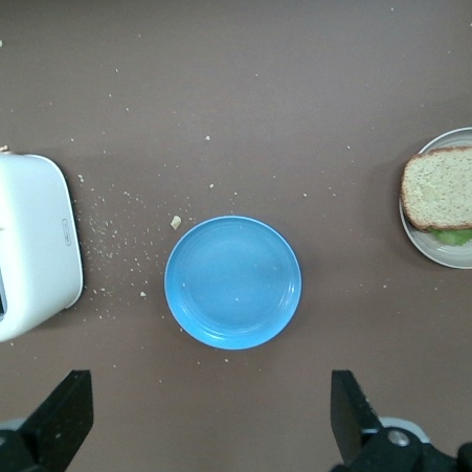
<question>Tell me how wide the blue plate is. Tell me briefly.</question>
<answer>Edge to edge, the blue plate spans 19.6 cm.</answer>
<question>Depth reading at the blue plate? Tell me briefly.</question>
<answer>From where the picture was taken, the blue plate is about 59.9 cm away.</answer>
